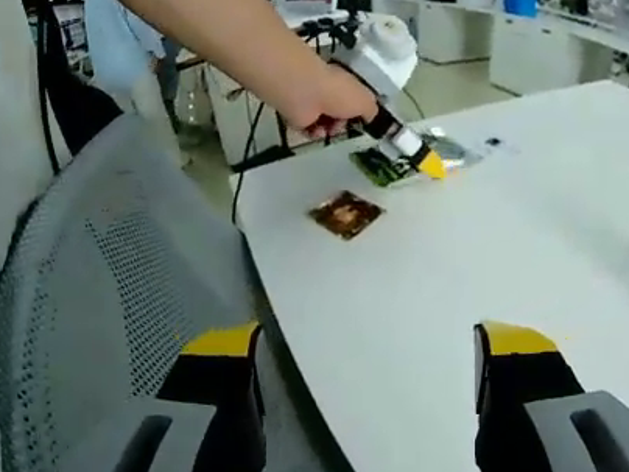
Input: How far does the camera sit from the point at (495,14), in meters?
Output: Estimated at 2.016 m.
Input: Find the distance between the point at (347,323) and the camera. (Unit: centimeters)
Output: Roughly 25.6 cm.
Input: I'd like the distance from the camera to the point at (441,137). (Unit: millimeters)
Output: Maybe 452 mm.
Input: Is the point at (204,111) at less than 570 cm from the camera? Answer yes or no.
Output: yes
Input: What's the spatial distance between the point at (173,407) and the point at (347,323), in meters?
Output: Around 0.201 m, point to point.
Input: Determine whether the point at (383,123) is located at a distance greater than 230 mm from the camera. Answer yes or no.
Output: yes
